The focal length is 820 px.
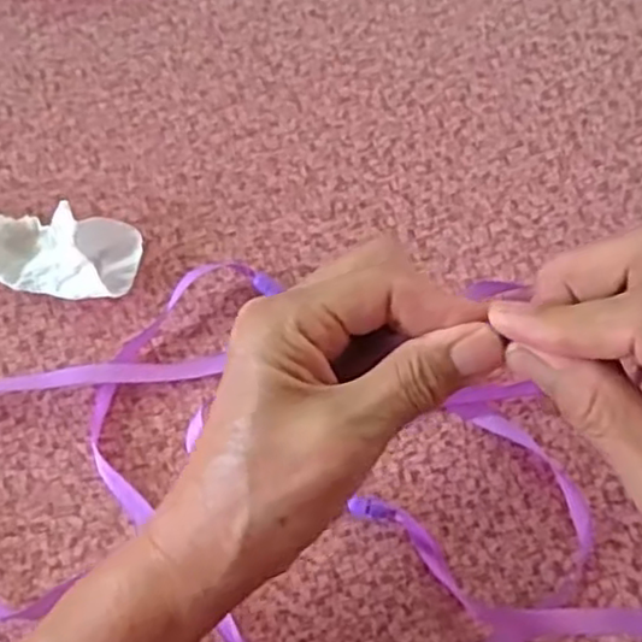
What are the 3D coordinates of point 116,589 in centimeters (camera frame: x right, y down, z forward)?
(-6.7, 8.7, 26.5)

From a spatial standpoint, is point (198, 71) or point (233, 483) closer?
point (233, 483)

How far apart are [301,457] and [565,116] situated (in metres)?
0.264

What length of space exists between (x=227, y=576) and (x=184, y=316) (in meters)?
0.152

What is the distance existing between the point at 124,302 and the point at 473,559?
0.195 metres

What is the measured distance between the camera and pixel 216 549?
25.9cm

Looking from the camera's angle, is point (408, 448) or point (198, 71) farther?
point (198, 71)

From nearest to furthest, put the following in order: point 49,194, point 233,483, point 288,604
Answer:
point 233,483, point 288,604, point 49,194

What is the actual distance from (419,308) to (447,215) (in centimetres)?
14.7

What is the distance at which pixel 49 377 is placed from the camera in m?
0.367

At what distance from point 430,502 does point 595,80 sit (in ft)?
0.778

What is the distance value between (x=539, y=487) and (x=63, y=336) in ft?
0.741

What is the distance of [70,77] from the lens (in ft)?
1.362

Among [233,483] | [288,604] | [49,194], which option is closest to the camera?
[233,483]

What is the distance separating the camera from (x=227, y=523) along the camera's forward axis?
25.8 centimetres

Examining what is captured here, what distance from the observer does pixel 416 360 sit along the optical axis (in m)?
0.267

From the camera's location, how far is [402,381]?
10.38 inches

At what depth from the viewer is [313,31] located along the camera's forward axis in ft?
1.421

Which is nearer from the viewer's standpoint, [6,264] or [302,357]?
[302,357]

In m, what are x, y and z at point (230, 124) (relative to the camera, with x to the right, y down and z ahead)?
(-0.047, -0.100, 0.414)

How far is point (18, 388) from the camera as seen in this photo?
0.365 meters

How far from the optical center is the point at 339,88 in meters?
0.425

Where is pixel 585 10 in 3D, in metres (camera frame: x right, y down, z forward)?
(0.142, -0.167, 0.447)
